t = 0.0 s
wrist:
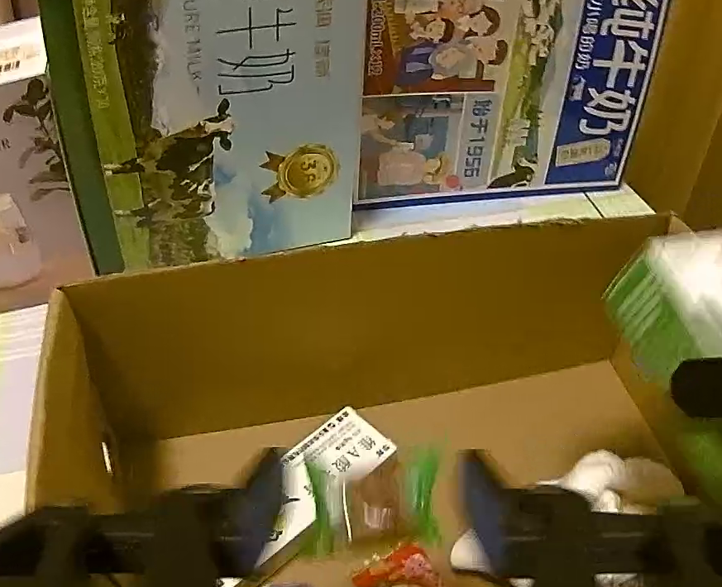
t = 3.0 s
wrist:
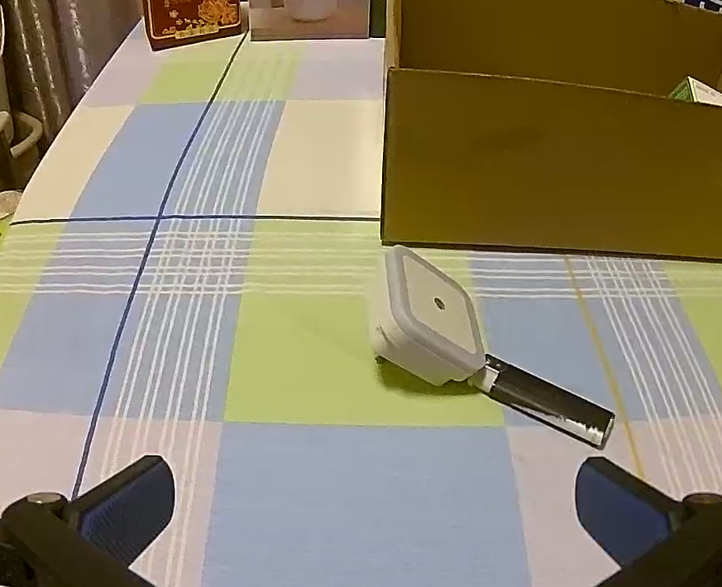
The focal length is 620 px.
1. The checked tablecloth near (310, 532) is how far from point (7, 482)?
around 164 mm
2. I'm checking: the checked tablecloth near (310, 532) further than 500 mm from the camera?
no
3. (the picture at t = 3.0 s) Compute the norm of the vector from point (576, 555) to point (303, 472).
around 138 mm
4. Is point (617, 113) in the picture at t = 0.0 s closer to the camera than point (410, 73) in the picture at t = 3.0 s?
no
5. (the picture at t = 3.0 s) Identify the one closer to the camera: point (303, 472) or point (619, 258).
point (303, 472)
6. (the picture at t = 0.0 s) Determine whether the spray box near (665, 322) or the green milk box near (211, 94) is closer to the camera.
the spray box
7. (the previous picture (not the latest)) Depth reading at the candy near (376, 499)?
around 318 mm
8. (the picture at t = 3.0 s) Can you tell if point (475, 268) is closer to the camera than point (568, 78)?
yes
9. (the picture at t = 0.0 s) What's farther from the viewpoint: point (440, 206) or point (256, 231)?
point (440, 206)
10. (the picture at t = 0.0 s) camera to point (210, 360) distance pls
around 306 mm
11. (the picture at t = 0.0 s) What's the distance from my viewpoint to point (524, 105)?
around 490 mm
